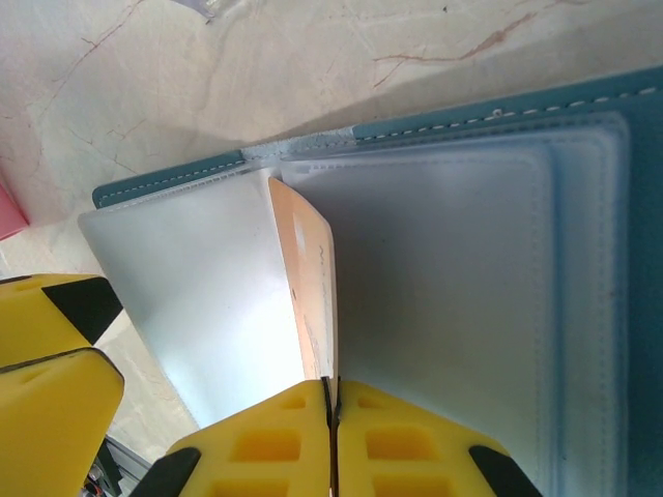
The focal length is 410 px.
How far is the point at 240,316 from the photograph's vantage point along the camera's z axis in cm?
13.3

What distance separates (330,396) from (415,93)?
0.06 m

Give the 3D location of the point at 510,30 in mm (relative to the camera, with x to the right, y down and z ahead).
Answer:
(31, -38, 69)

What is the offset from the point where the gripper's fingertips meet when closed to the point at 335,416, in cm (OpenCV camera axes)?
(0.0, -0.5, -2.1)

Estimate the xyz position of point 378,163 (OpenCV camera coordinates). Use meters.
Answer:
(0.012, -0.019, 0.091)

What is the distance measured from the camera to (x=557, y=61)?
6.7cm

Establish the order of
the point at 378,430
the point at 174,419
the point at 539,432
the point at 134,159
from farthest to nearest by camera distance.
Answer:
the point at 174,419, the point at 134,159, the point at 539,432, the point at 378,430

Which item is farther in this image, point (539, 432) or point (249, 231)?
point (249, 231)

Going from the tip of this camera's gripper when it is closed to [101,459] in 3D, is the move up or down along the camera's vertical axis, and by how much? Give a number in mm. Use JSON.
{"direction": "down", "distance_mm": 141}

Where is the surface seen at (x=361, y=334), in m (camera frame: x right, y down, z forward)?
(0.010, 0.024, 0.115)

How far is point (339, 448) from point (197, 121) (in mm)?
99

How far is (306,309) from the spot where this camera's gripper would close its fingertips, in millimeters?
30

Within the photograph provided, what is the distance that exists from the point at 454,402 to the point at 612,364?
38mm

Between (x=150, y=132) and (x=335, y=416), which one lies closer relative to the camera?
(x=335, y=416)

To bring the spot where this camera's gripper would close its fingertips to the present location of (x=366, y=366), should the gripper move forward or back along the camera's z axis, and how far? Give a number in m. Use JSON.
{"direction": "forward", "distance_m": 0.026}

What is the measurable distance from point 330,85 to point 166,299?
80 millimetres

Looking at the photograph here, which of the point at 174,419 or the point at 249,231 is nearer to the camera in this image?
the point at 249,231

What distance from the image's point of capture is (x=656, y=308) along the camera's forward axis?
0.227ft

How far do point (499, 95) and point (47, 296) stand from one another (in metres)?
0.16

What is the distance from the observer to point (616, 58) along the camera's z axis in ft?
0.21

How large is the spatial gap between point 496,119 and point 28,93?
0.620ft

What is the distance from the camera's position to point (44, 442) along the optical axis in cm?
8.6

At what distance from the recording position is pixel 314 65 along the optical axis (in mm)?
92

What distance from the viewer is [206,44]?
0.11 meters

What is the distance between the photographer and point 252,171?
11.4 cm

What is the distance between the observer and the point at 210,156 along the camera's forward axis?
0.12 m

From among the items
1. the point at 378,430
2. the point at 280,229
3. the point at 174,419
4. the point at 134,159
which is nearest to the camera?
the point at 378,430
